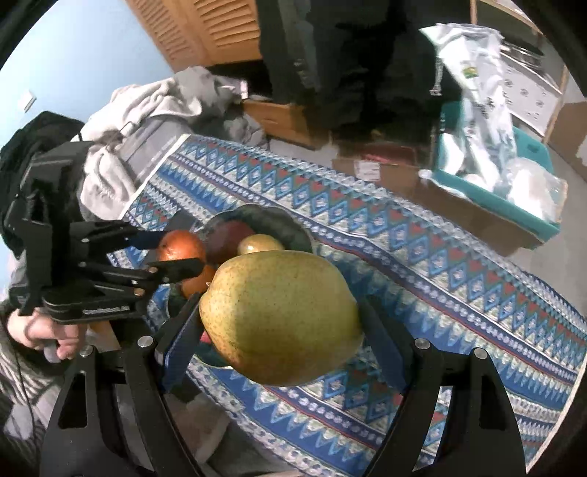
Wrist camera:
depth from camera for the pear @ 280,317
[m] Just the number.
0.087
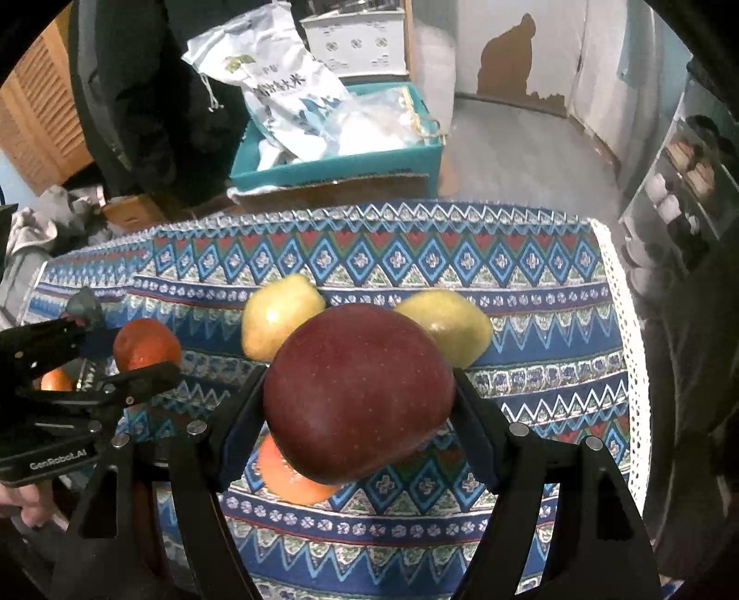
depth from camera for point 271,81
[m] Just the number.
0.380
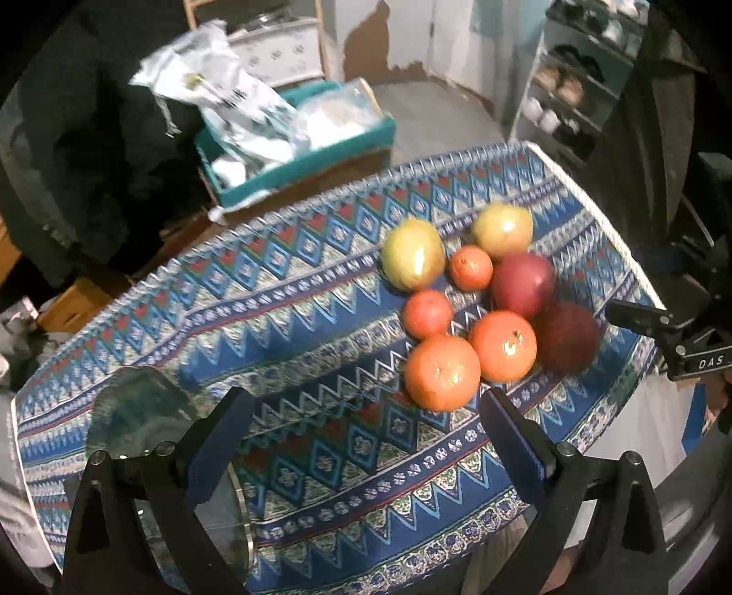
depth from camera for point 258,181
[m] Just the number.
0.388
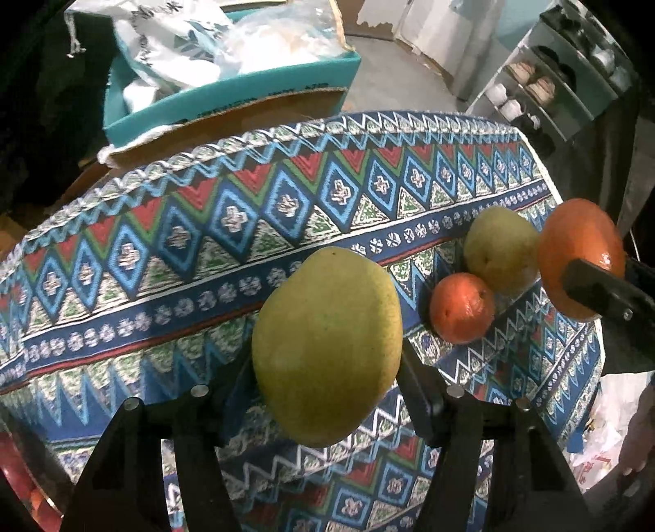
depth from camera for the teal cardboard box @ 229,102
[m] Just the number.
0.231
